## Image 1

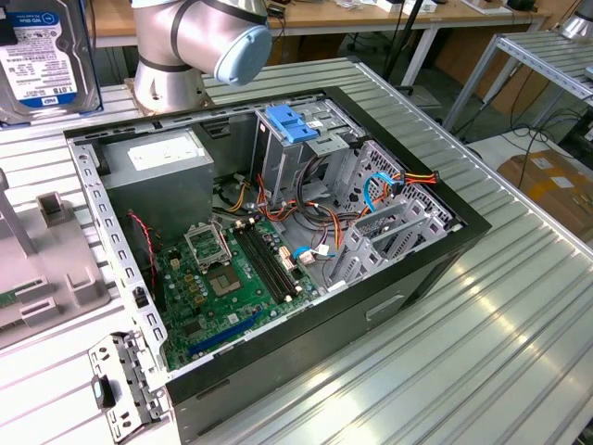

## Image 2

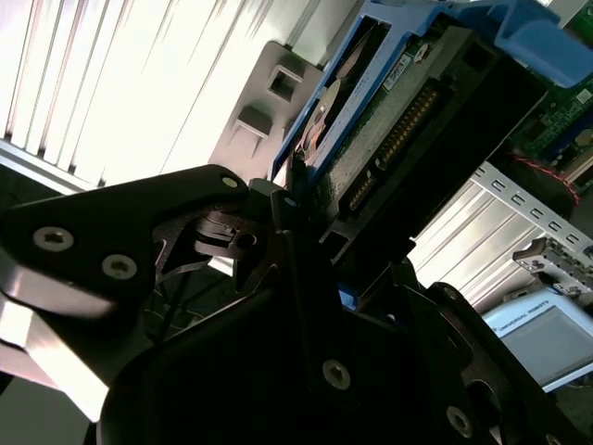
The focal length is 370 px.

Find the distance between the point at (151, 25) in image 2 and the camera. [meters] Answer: 0.380 meters
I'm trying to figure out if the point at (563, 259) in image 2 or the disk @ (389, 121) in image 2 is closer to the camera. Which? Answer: the disk @ (389, 121) in image 2
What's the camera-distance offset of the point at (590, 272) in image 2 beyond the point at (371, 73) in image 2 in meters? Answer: 0.236 meters
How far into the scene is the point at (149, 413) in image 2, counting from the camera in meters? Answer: 0.053 meters
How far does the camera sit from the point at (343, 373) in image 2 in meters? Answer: 0.068 meters
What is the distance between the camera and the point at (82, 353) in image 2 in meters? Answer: 0.063 meters
